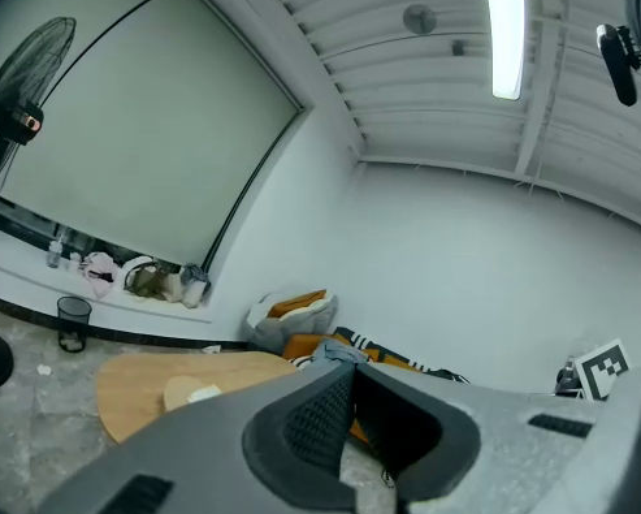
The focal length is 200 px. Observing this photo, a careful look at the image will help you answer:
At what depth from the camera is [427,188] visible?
1912 millimetres

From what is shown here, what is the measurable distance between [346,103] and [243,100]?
3.637 ft

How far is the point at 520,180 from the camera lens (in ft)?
4.154

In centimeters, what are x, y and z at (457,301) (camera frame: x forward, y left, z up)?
(141.6, -116.8, -37.7)

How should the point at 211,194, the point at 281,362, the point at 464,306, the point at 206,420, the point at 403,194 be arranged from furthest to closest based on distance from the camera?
the point at 403,194 → the point at 211,194 → the point at 464,306 → the point at 281,362 → the point at 206,420

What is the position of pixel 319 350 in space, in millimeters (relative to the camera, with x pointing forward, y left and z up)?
(1471, 24, -746)

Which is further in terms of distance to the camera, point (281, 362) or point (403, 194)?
point (403, 194)

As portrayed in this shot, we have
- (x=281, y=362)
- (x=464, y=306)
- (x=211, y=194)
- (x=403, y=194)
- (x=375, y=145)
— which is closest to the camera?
(x=281, y=362)

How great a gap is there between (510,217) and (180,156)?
2860mm

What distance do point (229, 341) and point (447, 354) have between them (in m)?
1.995

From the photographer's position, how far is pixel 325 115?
186.4 centimetres

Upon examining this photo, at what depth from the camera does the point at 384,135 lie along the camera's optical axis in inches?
82.30

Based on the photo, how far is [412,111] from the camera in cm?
156.9

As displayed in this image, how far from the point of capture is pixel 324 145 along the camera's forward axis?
78.68 inches

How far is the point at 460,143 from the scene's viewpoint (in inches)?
61.56

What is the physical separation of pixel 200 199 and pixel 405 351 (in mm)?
2173

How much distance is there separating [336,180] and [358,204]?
0.402 metres

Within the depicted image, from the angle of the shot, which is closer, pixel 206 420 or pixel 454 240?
pixel 206 420

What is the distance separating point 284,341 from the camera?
146.4 cm

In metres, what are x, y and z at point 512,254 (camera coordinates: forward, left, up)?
(1.246, -1.678, 0.049)

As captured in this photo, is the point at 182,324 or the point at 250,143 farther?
the point at 250,143

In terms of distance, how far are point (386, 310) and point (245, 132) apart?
2083 millimetres

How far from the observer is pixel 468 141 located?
4.842 feet
